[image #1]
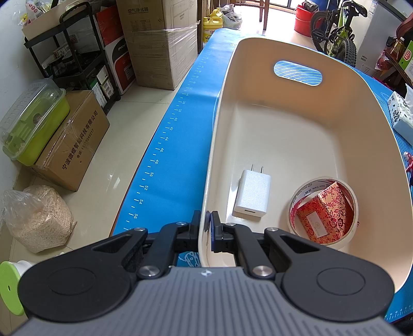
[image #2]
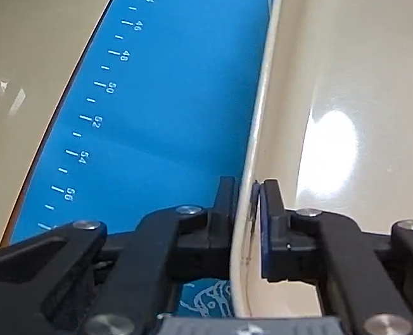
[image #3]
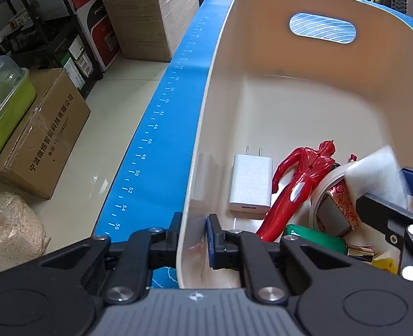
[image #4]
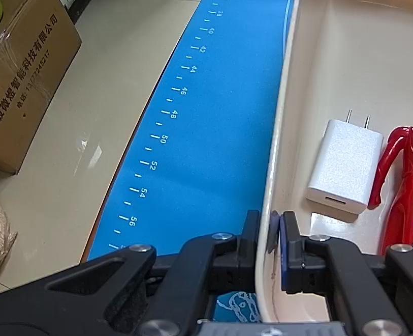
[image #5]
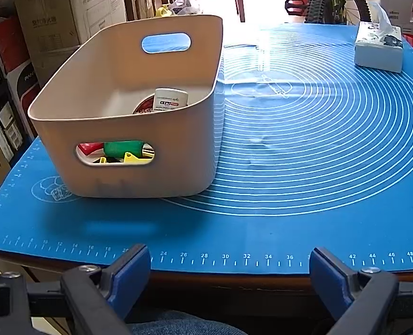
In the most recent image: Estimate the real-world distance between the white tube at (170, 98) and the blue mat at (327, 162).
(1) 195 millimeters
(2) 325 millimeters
1
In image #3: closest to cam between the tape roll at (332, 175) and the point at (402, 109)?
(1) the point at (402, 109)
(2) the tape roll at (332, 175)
2
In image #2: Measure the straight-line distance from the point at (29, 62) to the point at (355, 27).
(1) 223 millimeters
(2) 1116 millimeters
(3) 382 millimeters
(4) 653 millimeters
4
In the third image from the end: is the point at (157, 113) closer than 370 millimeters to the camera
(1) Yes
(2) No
1
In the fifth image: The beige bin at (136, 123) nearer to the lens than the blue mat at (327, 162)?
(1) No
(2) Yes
2
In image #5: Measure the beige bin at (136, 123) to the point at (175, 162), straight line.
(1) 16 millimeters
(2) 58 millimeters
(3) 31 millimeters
2
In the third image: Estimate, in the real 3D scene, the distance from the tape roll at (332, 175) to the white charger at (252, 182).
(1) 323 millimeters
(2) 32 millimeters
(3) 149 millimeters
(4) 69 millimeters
4
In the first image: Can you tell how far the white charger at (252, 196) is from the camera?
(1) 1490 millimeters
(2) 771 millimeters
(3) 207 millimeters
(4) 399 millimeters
3
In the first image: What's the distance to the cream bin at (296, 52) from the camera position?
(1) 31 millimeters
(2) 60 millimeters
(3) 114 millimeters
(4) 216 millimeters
4
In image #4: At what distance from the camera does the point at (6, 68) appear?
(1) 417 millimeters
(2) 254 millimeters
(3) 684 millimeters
3
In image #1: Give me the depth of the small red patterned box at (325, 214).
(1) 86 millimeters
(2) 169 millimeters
2
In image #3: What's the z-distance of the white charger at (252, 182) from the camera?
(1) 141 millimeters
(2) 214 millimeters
2
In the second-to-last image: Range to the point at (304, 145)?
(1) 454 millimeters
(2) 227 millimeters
2
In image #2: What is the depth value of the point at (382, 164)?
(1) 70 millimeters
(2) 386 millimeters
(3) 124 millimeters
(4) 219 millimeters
4
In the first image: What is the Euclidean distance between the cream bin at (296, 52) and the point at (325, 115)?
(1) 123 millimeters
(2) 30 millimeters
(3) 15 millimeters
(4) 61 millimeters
1
